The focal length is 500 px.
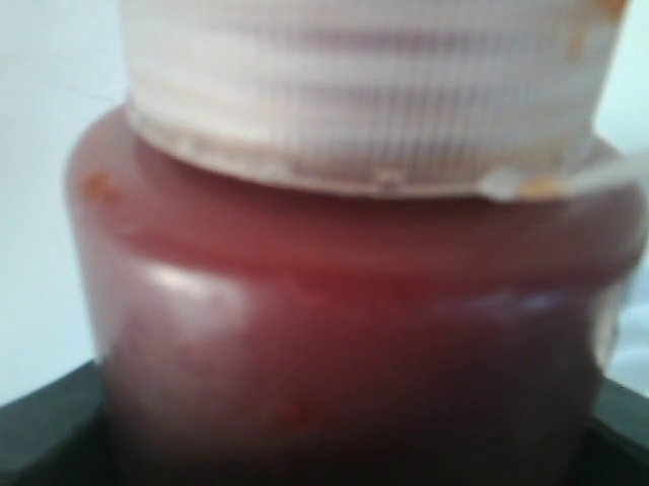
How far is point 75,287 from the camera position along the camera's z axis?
34.3 cm

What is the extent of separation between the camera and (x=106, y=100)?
31.6cm

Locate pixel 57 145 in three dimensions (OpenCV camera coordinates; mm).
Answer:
(-163, -46, 310)

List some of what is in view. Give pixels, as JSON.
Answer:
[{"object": "ribbed cap", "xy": [365, 91]}]

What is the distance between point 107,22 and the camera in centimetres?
30.9

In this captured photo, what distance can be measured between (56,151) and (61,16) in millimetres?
79

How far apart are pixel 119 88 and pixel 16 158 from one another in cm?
7.4

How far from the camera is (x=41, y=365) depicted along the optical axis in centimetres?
34.2

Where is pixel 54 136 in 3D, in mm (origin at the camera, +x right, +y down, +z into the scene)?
(-163, -51, 307)

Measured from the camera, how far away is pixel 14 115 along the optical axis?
0.293m

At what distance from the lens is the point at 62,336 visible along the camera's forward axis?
34.5 centimetres

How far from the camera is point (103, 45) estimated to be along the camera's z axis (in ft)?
1.016

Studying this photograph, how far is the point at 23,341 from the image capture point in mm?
337
